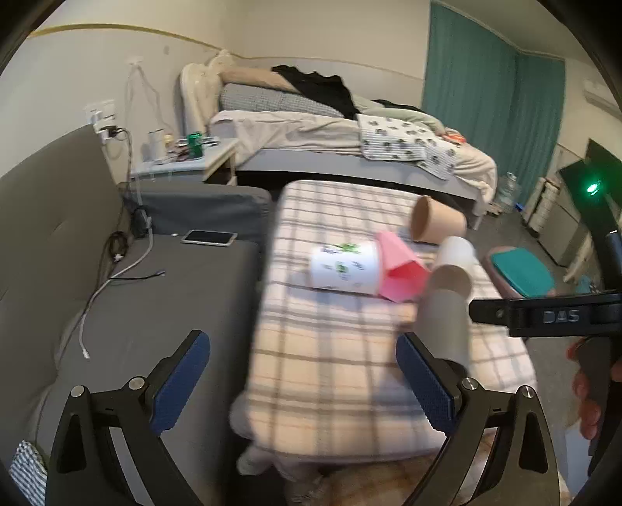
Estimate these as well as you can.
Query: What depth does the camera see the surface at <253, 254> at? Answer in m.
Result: 0.701 m.
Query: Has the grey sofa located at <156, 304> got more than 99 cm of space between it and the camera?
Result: No.
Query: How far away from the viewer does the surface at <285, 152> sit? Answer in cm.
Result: 126.4 cm.
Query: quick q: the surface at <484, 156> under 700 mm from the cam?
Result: No.
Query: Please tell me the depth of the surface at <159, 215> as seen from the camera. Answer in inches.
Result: 27.0 in.
